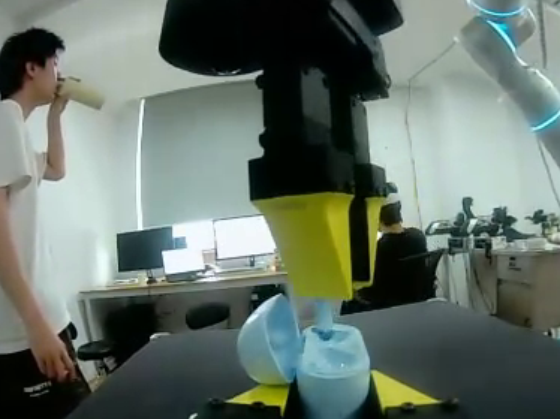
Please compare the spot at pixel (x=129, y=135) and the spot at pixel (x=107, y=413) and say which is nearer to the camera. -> The spot at pixel (x=107, y=413)
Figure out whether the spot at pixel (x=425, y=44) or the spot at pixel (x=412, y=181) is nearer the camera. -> The spot at pixel (x=425, y=44)
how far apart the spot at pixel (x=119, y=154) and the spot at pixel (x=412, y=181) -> 2.82 meters
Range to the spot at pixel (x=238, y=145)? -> 2.78 meters
